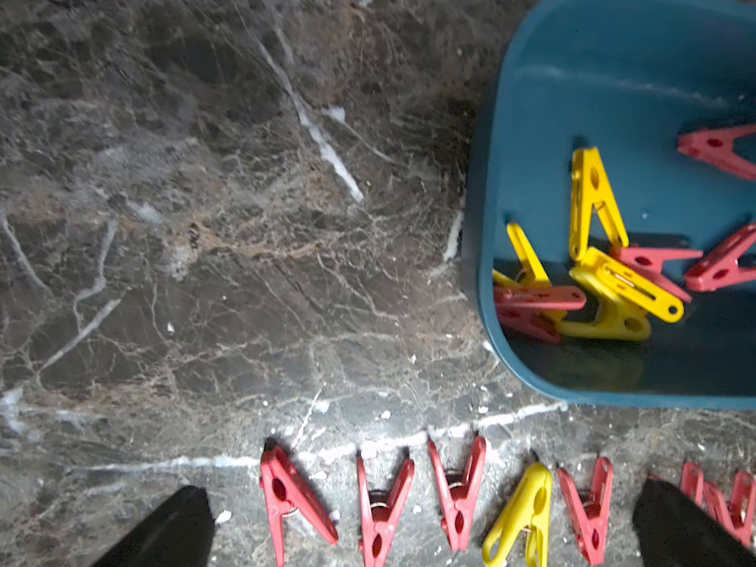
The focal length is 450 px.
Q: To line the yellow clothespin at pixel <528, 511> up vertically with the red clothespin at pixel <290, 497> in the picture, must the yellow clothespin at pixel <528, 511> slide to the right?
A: no
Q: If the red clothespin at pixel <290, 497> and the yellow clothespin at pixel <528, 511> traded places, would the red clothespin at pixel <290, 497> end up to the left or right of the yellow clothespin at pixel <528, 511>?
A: right
